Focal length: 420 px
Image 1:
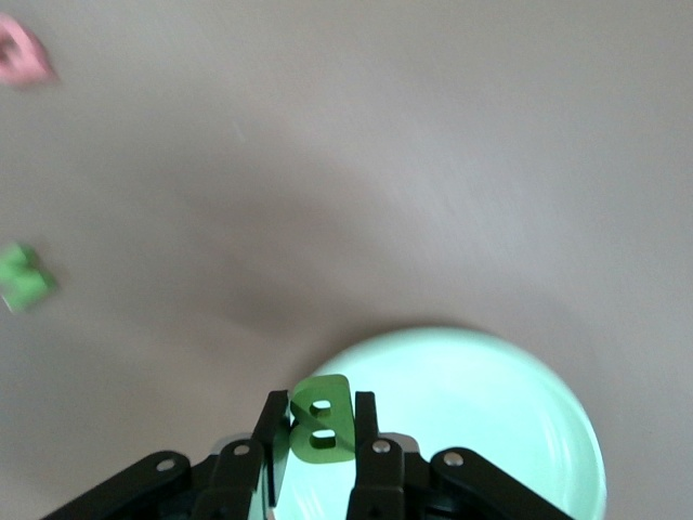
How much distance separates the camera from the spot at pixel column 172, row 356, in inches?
10.5

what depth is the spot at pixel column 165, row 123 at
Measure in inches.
9.6

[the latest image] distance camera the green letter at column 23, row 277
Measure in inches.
10.1

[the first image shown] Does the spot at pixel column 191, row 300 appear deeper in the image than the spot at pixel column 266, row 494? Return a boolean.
True

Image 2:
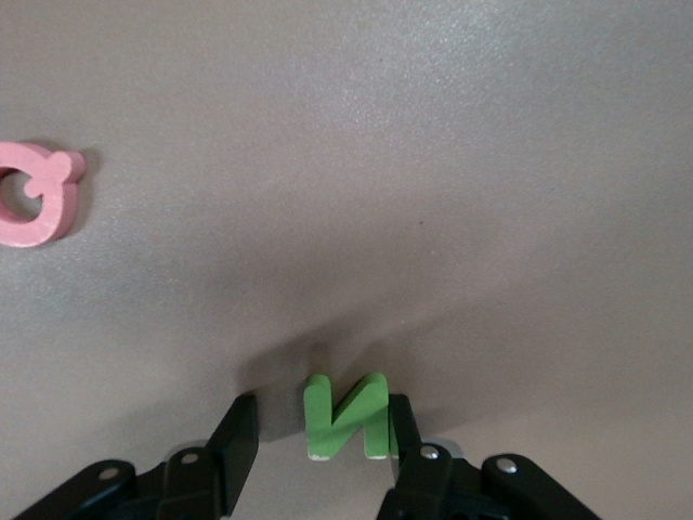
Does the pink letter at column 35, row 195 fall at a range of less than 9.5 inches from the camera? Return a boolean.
True

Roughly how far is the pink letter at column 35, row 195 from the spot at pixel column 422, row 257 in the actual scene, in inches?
4.9

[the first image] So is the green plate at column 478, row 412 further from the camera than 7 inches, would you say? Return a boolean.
True

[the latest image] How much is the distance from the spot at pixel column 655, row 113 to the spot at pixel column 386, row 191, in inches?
3.4

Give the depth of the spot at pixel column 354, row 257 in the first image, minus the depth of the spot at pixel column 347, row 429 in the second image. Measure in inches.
4.2

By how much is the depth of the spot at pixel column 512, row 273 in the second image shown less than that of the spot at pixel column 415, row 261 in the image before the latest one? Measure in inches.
4.3

